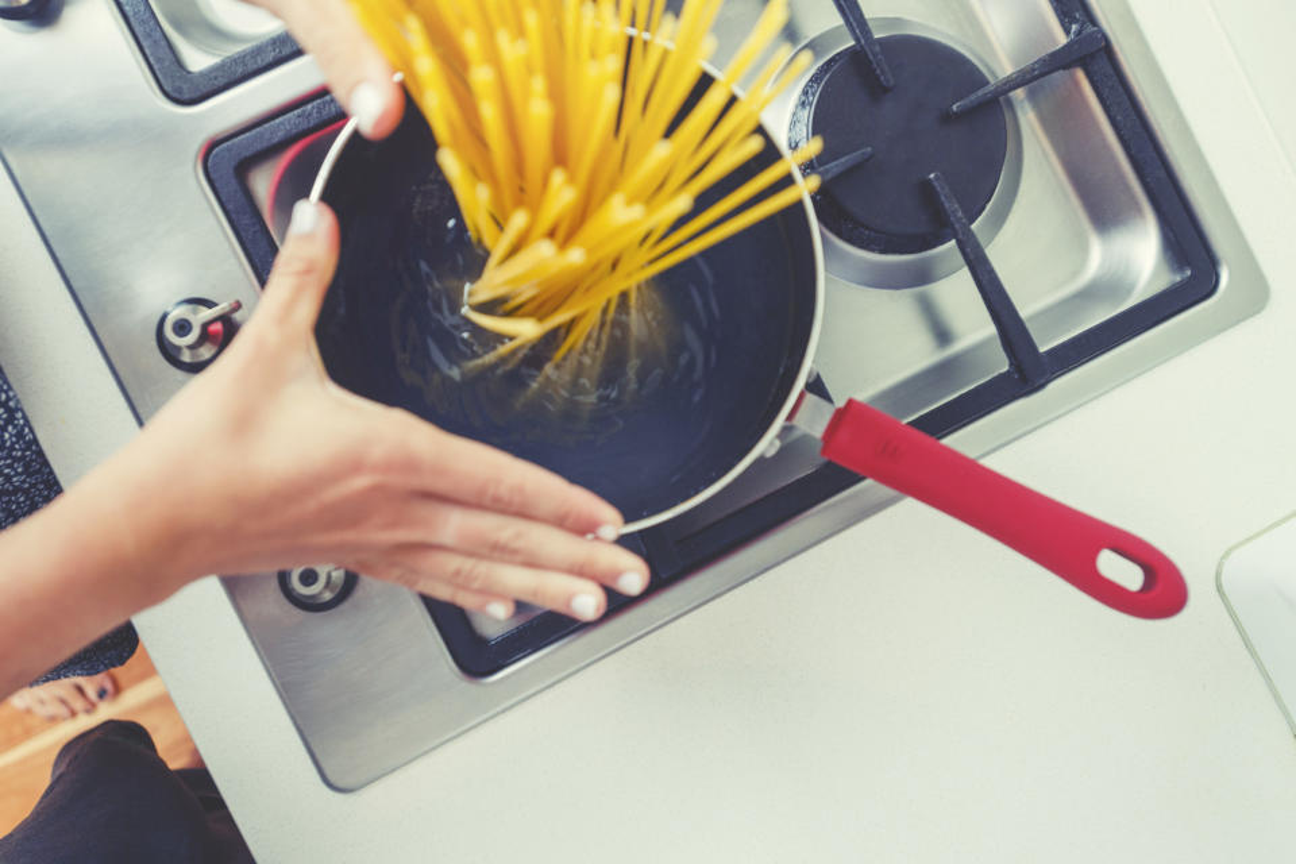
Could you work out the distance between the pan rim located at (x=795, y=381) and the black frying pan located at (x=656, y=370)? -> The distance is about 2.3 inches.
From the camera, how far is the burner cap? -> Somewhere near 18.5 inches.
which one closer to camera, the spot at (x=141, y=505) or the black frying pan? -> The spot at (x=141, y=505).
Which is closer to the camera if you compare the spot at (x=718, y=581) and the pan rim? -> The nearer one is the pan rim.
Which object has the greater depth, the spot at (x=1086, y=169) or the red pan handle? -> The spot at (x=1086, y=169), by depth.
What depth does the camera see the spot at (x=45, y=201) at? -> I'd estimate 17.6 inches.
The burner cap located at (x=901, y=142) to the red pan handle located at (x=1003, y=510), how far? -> Estimated: 6.5 inches.
